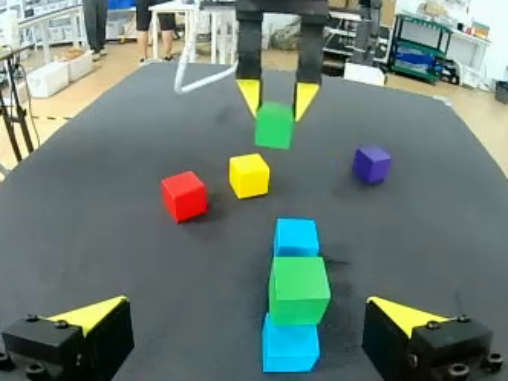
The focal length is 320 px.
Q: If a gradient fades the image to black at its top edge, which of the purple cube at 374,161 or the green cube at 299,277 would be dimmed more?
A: the purple cube
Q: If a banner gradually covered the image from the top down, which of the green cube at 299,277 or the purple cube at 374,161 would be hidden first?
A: the purple cube
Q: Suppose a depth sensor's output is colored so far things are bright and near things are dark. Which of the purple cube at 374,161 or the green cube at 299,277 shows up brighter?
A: the purple cube
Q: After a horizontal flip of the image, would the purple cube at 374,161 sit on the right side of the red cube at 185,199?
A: no
